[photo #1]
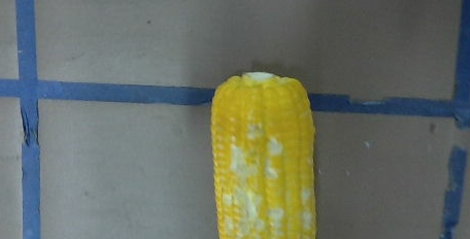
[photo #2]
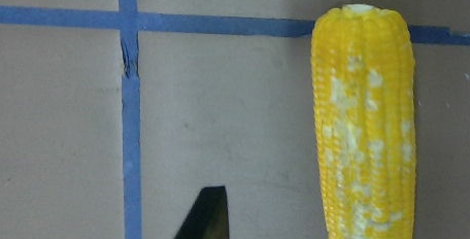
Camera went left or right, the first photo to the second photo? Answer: left
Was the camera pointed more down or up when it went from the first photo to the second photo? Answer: down
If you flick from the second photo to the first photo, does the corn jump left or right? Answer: left
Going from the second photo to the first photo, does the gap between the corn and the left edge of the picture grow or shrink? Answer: shrink
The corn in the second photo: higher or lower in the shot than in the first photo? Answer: higher
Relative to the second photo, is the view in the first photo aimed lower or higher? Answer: higher
